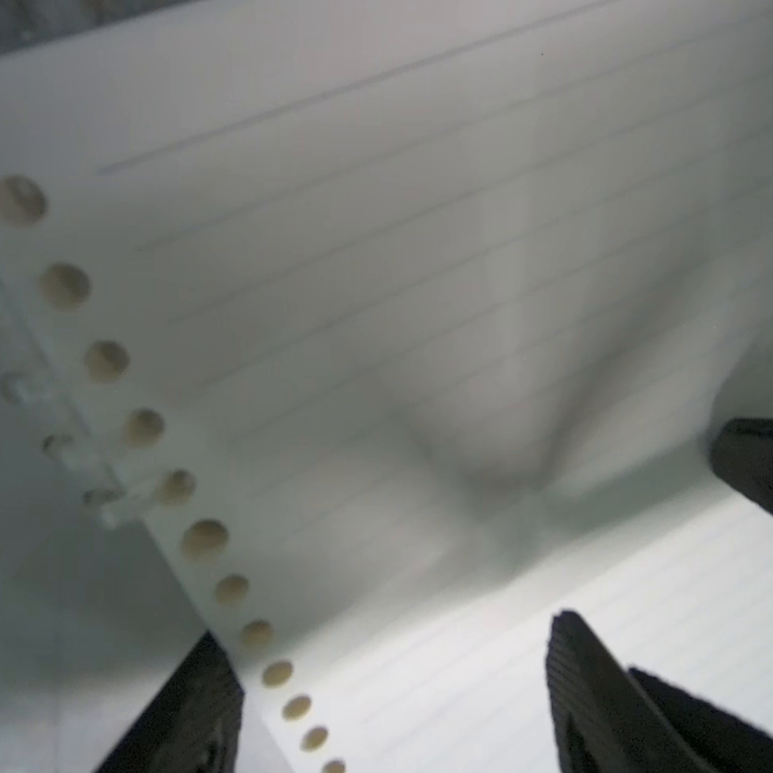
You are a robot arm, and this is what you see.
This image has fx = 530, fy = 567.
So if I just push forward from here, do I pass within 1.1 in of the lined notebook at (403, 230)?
No
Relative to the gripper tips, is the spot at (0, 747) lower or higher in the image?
Lower.
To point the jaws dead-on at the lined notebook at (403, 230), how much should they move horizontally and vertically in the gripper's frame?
0.1 cm right, then 6.2 cm up.
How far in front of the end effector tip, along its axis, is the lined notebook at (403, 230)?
2.3 cm forward.
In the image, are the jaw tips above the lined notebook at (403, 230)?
No.
